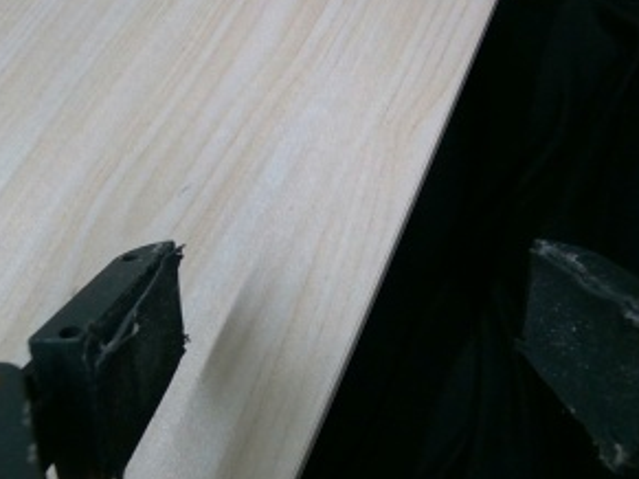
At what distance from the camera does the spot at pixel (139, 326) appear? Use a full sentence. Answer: The camera is separated from the spot at pixel (139, 326) by 7.4 centimetres.
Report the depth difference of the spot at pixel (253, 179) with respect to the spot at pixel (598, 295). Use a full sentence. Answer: Subtracting the depth of the spot at pixel (598, 295) from that of the spot at pixel (253, 179) gives 5.5 centimetres.
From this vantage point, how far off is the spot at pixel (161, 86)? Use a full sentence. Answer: Seen from the camera, the spot at pixel (161, 86) lies at a depth of 14.2 centimetres.
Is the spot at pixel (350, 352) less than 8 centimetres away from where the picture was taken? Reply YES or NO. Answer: NO.
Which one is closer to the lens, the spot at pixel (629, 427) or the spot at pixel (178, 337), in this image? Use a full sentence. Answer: In the depth comparison of the spot at pixel (629, 427) and the spot at pixel (178, 337), the closer one is the spot at pixel (629, 427).
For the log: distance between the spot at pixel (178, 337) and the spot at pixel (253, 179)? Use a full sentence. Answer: The direct distance between the spot at pixel (178, 337) and the spot at pixel (253, 179) works out to 4.7 centimetres.
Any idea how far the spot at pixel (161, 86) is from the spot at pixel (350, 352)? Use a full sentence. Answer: Taking depth into account, the spot at pixel (161, 86) and the spot at pixel (350, 352) are 9.5 centimetres apart.
